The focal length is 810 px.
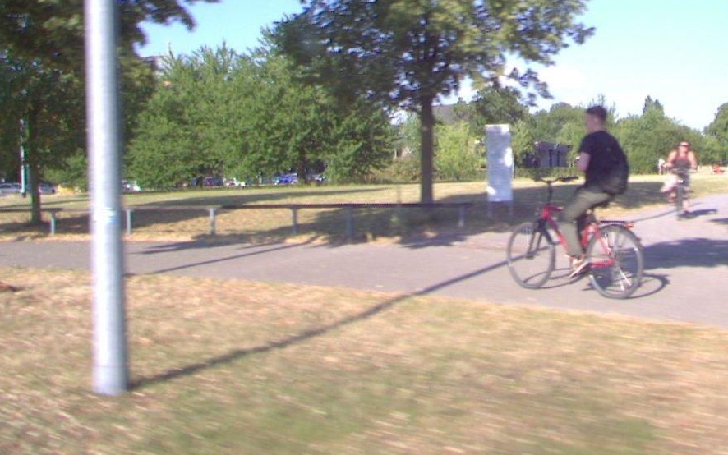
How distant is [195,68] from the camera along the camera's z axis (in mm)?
55780

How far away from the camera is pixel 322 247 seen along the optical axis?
1417 cm

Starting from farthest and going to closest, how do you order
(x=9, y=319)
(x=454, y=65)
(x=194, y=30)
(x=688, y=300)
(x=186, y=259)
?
(x=454, y=65) → (x=186, y=259) → (x=194, y=30) → (x=9, y=319) → (x=688, y=300)

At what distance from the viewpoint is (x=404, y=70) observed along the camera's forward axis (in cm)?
1714

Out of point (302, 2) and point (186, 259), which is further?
point (302, 2)

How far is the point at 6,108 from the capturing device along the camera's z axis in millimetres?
20427

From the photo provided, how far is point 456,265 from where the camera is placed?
430 inches

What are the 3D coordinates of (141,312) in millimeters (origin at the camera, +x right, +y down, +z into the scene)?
(-2282, 837, 8985)

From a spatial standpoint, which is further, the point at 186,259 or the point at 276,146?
the point at 276,146

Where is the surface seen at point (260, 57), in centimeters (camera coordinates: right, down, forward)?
(-613, -990, 4950)

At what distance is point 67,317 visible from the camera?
8.76 metres

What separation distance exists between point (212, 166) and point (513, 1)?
48.1 meters

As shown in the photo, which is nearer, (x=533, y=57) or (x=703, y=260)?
(x=703, y=260)

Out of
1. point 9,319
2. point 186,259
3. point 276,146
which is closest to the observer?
point 9,319

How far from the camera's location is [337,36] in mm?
15076

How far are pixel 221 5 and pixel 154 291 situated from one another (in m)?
3.39

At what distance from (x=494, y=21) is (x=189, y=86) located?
136 ft

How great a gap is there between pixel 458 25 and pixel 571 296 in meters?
7.00

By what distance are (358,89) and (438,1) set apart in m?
2.88

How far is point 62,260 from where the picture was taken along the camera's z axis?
14659 millimetres

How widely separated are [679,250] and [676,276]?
226 cm

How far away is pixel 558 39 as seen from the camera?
1626 cm

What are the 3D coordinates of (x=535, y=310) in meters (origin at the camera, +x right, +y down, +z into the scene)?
(1.61, 0.75, 7.46)
